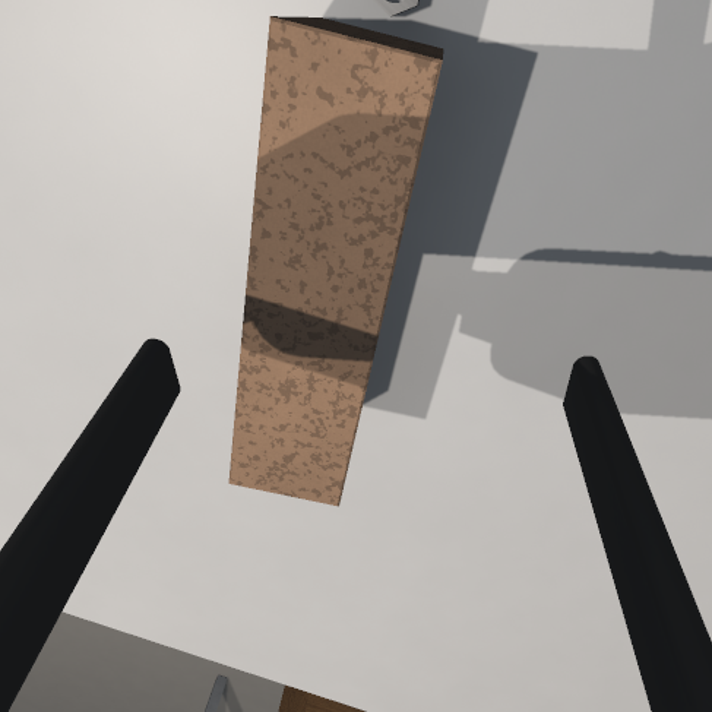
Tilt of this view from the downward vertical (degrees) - 34 deg
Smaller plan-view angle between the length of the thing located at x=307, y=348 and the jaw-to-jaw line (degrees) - 79 deg
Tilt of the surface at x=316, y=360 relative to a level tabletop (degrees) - 0 deg
